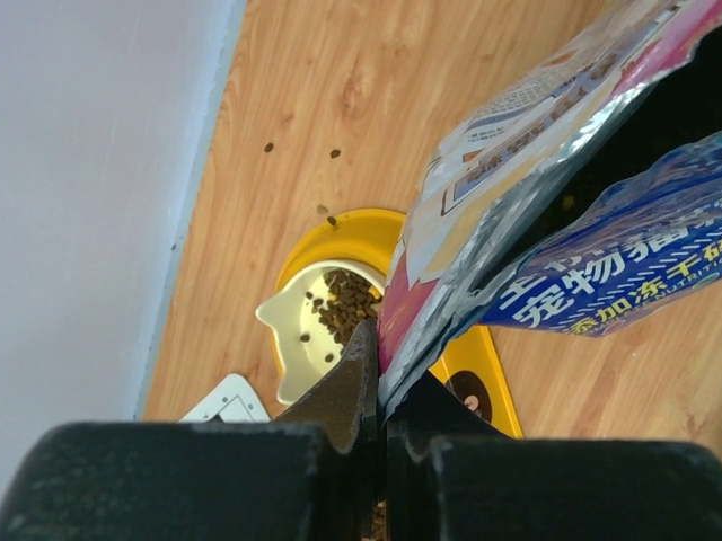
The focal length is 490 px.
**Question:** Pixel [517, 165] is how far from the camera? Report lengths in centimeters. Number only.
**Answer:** 7.7

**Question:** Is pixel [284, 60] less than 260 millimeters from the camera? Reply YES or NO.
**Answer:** NO

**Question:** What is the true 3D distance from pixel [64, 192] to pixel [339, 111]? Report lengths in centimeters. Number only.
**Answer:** 25.7

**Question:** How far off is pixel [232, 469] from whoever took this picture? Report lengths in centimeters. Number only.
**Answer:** 3.2

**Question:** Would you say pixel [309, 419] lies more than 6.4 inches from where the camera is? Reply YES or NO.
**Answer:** NO

